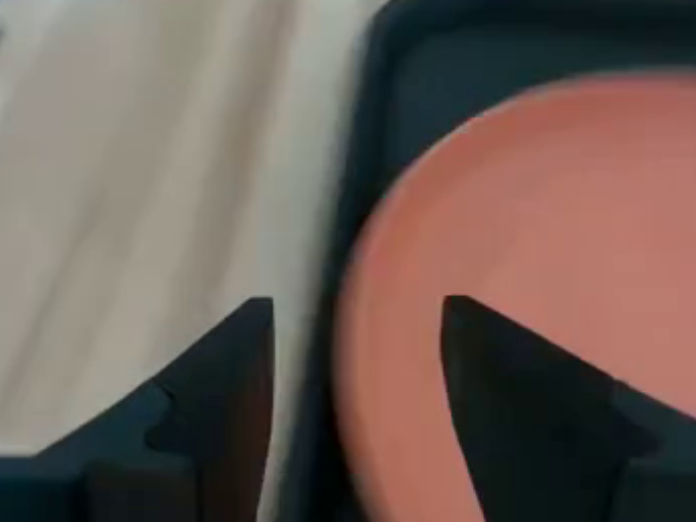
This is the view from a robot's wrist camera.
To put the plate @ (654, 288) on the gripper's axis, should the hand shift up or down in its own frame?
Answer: Down.
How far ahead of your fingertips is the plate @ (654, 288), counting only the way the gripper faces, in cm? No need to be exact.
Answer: About 12 centimeters.
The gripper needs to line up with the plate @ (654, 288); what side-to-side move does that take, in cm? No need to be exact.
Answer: 13 centimeters to the right.
